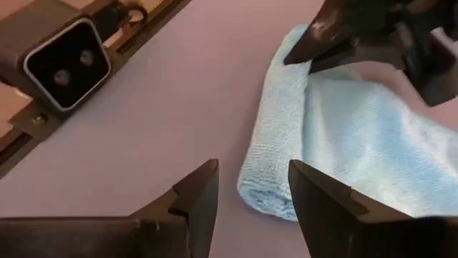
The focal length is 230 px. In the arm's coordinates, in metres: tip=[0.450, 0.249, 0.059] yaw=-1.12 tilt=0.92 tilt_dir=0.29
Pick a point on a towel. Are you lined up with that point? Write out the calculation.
Towel: at (399, 171)
Going straight down, the gripper lands at: (226, 202)
Error right in the image ≈ 0.150 m
Error up in the image ≈ 0.032 m
Image right, in the arm's axes = (cos(yaw), sin(yaw)) = (cos(-1.12), sin(-1.12)) = (0.436, -0.900)
Image up, in the arm's axes = (-sin(yaw), cos(yaw)) = (0.900, 0.436)
Move = error right · image right + error up · image up = 0.150 · (0.436, -0.900) + 0.032 · (0.900, 0.436) = (0.094, -0.121) m
New position = tip + move = (0.450, 0.249) + (0.094, -0.121) = (0.544, 0.128) m
Distance to move = √(0.094² + (-0.121)²) = 0.153 m
Lined up (within 0.02 m)? 0.153 ≥ 0.02, so no
